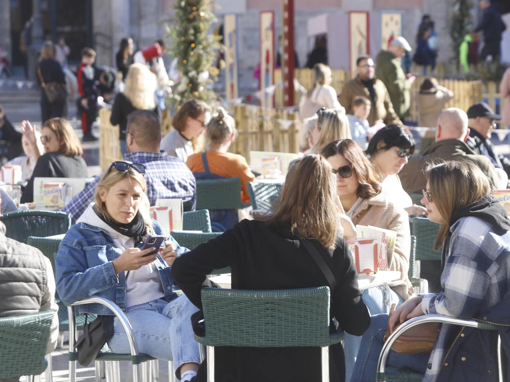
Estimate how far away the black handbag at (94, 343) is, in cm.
660.8
